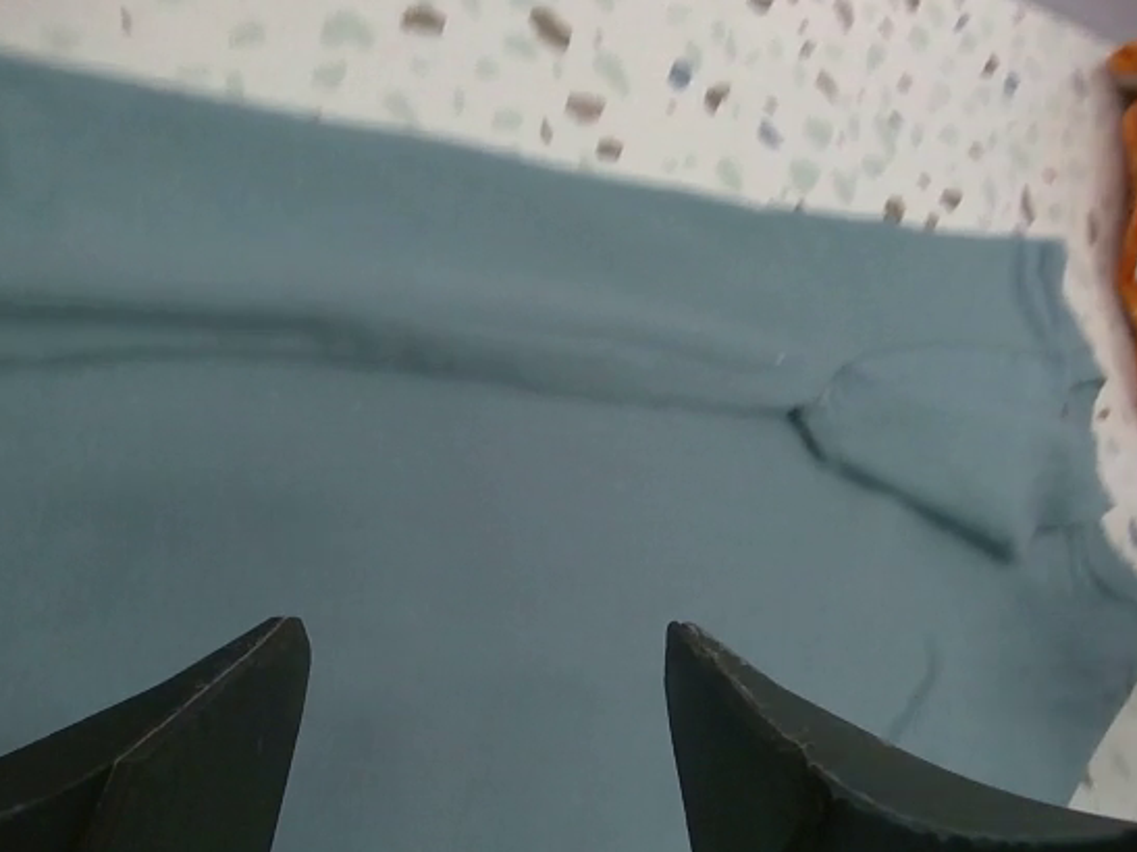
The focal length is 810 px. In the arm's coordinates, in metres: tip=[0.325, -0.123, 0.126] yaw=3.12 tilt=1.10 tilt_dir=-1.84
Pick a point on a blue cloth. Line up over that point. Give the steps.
Blue cloth: pixel (204, 368)
Spot straight below the gripper: (328, 652)
Error right in the picture ≈ -0.044 m
Error up in the picture ≈ 0.088 m
Picture right, in the arm's axes = (cos(yaw), sin(yaw)) = (cos(3.12), sin(3.12)) = (-1.000, 0.022)
Picture up, in the arm's axes = (-sin(yaw), cos(yaw)) = (-0.022, -1.000)
Move = error right · picture right + error up · picture up = -0.044 · (-1.000, 0.022) + 0.088 · (-0.022, -1.000) = (0.042, -0.089) m
New position = tip + move = (0.325, -0.123) + (0.042, -0.089) = (0.367, -0.212) m
Length of the move = √(0.042² + (-0.089)²) = 0.098 m
Lined up to begin with (within 0.02 m)? 0.098 ≥ 0.02, so no
